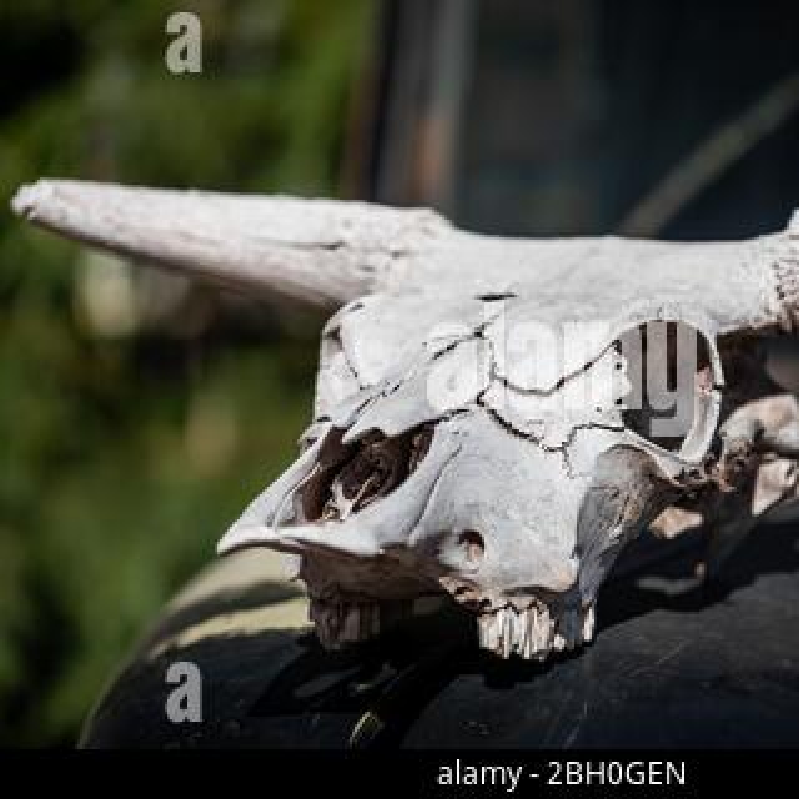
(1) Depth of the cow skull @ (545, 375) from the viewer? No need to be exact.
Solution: About 125 centimeters.
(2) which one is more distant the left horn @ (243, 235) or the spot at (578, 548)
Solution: The left horn @ (243, 235), by depth.
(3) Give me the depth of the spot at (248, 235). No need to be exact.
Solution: 145 centimeters from the camera.
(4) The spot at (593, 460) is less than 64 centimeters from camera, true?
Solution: Nope
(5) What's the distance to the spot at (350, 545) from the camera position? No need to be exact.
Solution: 118 centimeters from the camera.
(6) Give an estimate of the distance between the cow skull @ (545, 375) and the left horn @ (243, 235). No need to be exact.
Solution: I get 28 centimeters.
